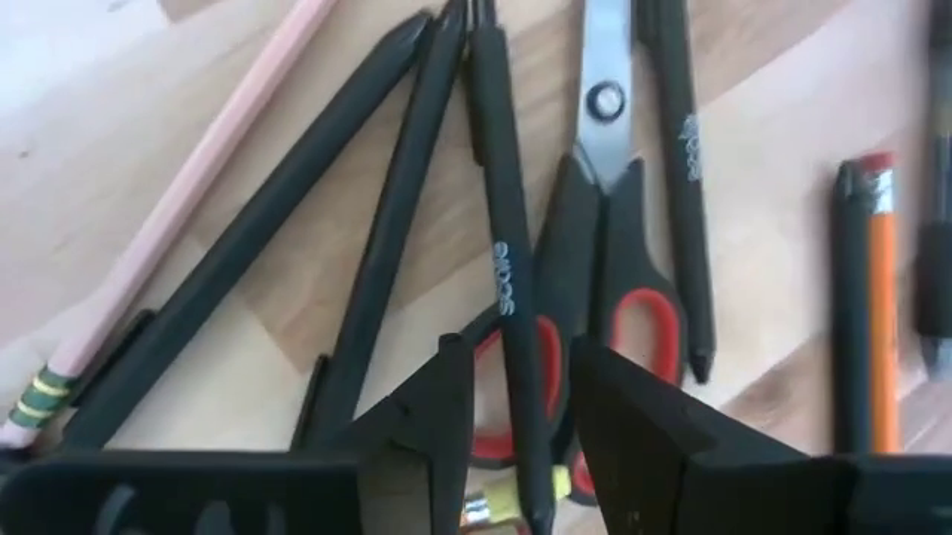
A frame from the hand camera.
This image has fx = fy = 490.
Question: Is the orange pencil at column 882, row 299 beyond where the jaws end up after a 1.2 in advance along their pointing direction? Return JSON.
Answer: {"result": true}

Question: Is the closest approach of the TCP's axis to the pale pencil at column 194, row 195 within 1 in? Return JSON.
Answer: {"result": false}

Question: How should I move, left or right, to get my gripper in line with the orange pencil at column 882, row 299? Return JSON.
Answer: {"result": "right"}

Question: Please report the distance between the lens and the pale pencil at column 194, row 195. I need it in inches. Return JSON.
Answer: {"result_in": 4.7}

